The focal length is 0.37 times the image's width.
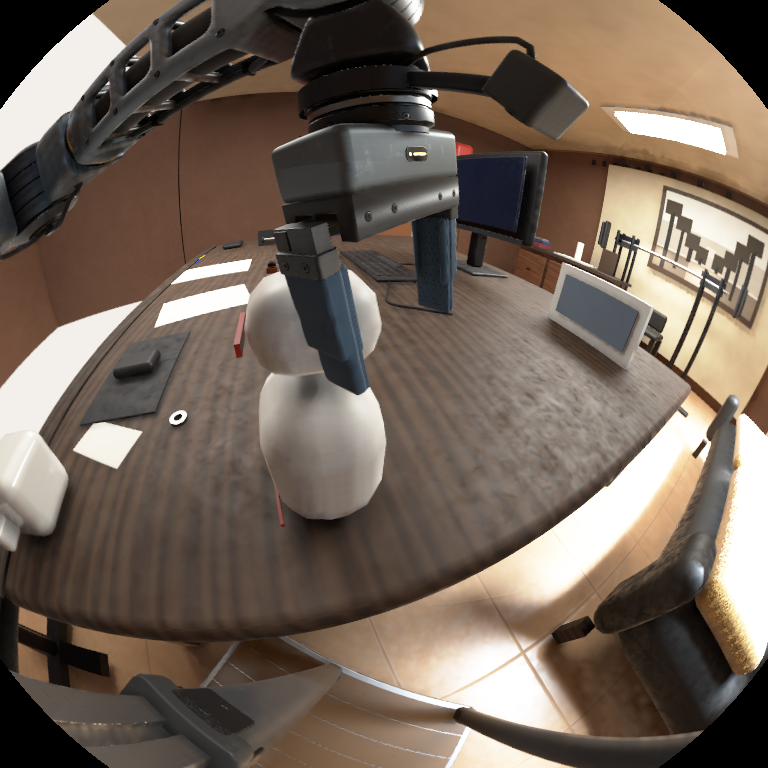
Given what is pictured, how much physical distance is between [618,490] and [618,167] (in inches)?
185.12

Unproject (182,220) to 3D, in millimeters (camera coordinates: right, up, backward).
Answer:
(-2906, 2358, -2897)

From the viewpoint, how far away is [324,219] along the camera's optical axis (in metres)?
0.109

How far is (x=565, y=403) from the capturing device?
0.596m

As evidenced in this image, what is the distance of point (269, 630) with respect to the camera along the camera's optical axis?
21.9cm

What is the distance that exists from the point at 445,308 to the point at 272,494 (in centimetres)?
33.8

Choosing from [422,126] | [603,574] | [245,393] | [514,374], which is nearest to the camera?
[422,126]

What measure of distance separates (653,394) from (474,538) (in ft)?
2.959

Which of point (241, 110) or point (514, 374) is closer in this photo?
point (514, 374)

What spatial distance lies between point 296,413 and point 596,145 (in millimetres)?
5537

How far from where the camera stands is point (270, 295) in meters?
0.192

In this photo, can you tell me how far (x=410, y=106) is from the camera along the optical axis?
0.079 m

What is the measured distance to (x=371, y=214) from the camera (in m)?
0.101

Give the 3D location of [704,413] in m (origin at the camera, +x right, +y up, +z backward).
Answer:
(4.030, -0.371, -1.903)

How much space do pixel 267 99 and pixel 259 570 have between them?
487.0 centimetres

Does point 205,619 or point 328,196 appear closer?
point 328,196

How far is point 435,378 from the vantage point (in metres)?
0.638

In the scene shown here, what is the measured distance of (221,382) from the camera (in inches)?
22.22

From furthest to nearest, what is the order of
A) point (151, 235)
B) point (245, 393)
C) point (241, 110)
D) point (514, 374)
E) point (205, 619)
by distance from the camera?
point (151, 235), point (241, 110), point (514, 374), point (245, 393), point (205, 619)

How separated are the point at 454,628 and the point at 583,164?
6.162 m

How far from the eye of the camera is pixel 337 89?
0.225ft

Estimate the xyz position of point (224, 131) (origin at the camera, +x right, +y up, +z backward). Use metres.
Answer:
(-2.203, 3.487, -2.367)

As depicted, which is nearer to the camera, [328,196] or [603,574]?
[328,196]
